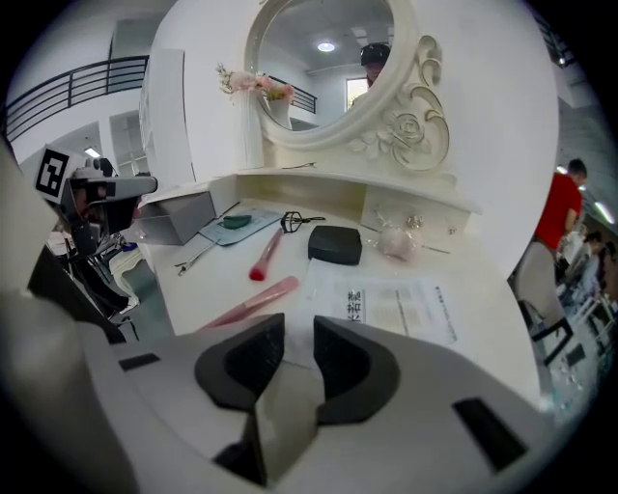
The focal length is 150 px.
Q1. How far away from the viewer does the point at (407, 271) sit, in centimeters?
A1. Close to 15.3 cm.

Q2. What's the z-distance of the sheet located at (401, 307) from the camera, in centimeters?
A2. Maybe 11.5 cm.

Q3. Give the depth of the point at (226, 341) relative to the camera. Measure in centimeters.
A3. Estimated at 6.1 cm.

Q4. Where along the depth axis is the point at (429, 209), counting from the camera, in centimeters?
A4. Somewhere near 16.8 cm.

